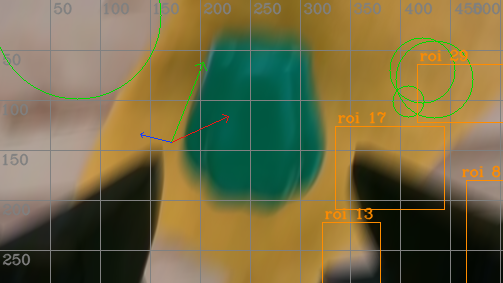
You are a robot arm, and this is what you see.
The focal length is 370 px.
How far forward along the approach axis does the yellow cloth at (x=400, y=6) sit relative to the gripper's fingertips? Around 2.8 cm forward.
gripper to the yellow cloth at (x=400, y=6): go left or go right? Going by the photo, right.
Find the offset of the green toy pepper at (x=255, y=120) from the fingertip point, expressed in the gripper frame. 0.1 cm left, 1.4 cm up and 0.5 cm forward to reach the green toy pepper at (x=255, y=120).
